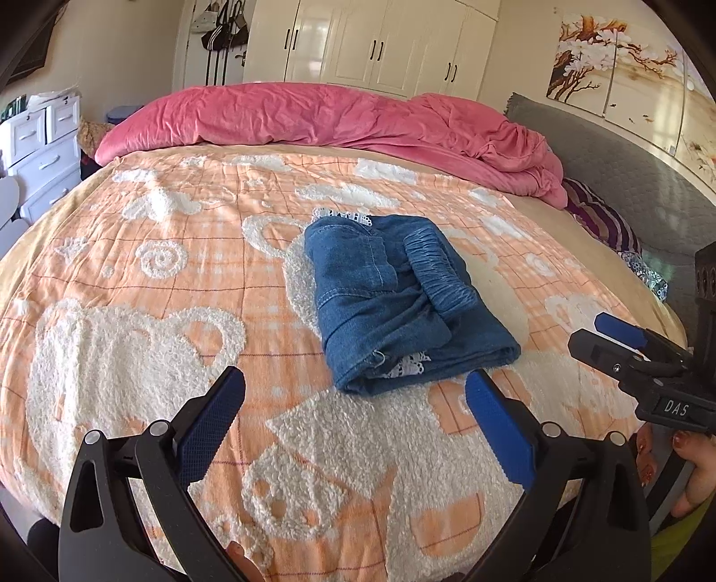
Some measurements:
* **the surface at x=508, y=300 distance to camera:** 12.6 in.
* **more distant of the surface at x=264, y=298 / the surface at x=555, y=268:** The surface at x=555, y=268.
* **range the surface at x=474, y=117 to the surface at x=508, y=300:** 34.6 in.
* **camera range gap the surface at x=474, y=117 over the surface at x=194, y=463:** 29.7 in.
